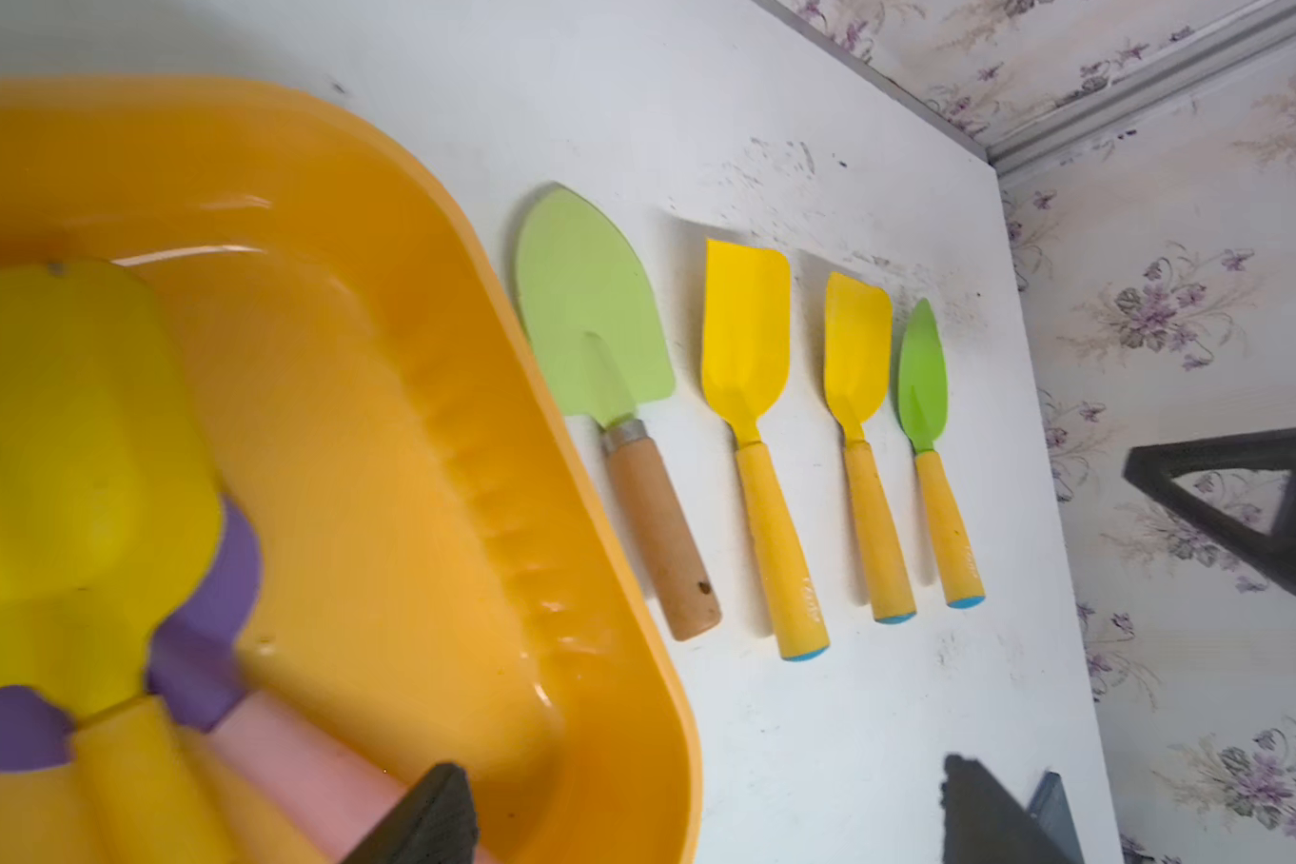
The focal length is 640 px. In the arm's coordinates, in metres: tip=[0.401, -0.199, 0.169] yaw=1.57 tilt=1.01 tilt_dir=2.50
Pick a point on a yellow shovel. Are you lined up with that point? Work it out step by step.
Yellow shovel: pixel (6, 481)
Spot straight below the gripper: (381, 707)
Error right in the image ≈ -0.093 m
Error up in the image ≈ 0.053 m
Image right, in the arm's axes = (cos(yaw), sin(yaw)) = (cos(1.57), sin(1.57)) = (0.001, 1.000)
Image up, in the arm's axes = (-sin(yaw), cos(yaw)) = (-1.000, 0.001)
Move = error right * image right + error up * image up = -0.093 * (0.001, 1.000) + 0.053 * (-1.000, 0.001) = (-0.053, -0.093) m
Target = tip + move = (0.401, -0.199) + (-0.053, -0.093) = (0.348, -0.292) m
Distance to move = sqrt((-0.053)^2 + (-0.093)^2) = 0.107 m
Lined up (within 0.02 m)? 0.107 >= 0.02, so no
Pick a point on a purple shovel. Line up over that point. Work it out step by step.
Purple shovel: pixel (284, 749)
Spot straight below the gripper: (381, 707)
Error right in the image ≈ -0.028 m
Error up in the image ≈ -0.007 m
Image right, in the arm's axes = (cos(yaw), sin(yaw)) = (cos(1.57), sin(1.57)) = (0.001, 1.000)
Image up, in the arm's axes = (-sin(yaw), cos(yaw)) = (-1.000, 0.001)
Move = error right * image right + error up * image up = -0.028 * (0.001, 1.000) + (-0.007) * (-1.000, 0.001) = (0.007, -0.028) m
Target = tip + move = (0.401, -0.199) + (0.007, -0.028) = (0.408, -0.227) m
Distance to move = sqrt(0.007^2 + (-0.028)^2) = 0.029 m
Lined up before moving (within 0.02 m)? 0.029 >= 0.02, so no
